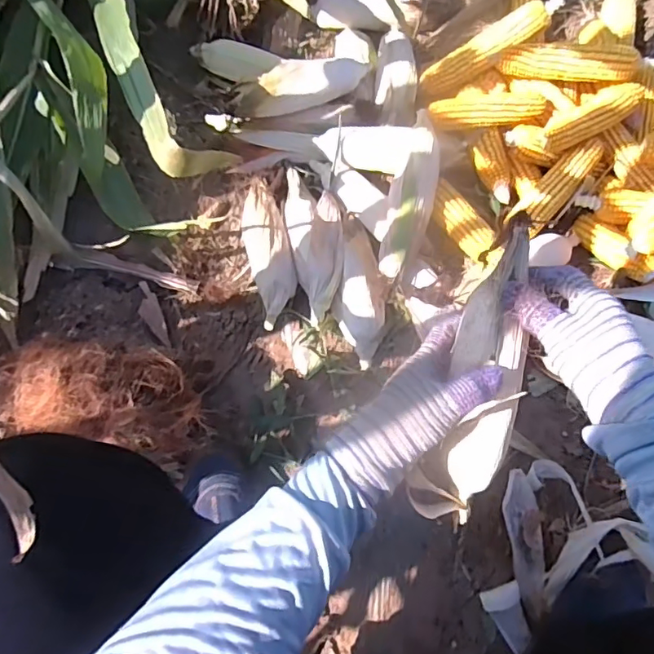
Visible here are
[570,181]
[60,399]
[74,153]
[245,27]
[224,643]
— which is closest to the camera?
[224,643]

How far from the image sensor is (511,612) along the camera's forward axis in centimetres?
61.4

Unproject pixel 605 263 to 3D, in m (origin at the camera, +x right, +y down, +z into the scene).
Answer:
(0.389, -0.088, 0.688)

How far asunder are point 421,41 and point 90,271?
651 millimetres

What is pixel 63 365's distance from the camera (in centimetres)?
61.1

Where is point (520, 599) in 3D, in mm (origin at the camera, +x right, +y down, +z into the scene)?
(232, 324, 617)

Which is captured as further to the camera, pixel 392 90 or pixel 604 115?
pixel 392 90

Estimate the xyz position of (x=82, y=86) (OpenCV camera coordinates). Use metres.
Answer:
(-0.320, -0.318, 0.686)

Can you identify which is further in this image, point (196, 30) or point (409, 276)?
point (196, 30)

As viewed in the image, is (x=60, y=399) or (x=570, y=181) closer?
(x=60, y=399)

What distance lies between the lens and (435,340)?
39.9 centimetres

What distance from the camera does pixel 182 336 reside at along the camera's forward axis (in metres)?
0.78

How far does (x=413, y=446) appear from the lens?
0.35 meters

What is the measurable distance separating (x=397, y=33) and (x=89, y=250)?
0.58 meters

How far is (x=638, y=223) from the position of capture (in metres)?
0.63

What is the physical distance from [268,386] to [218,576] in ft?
1.38

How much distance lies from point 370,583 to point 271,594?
395mm

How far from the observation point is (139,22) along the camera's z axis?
83.8 centimetres

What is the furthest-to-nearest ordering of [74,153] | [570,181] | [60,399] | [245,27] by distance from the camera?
1. [245,27]
2. [74,153]
3. [570,181]
4. [60,399]

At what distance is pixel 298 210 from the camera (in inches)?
30.01

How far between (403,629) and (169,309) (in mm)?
533

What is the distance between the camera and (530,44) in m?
0.71

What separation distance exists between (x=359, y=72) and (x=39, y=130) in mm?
487
